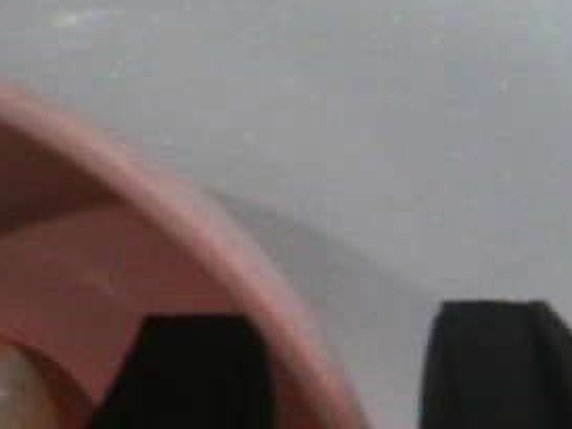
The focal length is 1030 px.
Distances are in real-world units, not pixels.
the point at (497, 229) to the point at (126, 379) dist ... 6.8 centimetres
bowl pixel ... (147, 250)
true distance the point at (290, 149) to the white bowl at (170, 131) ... No white bowl visible
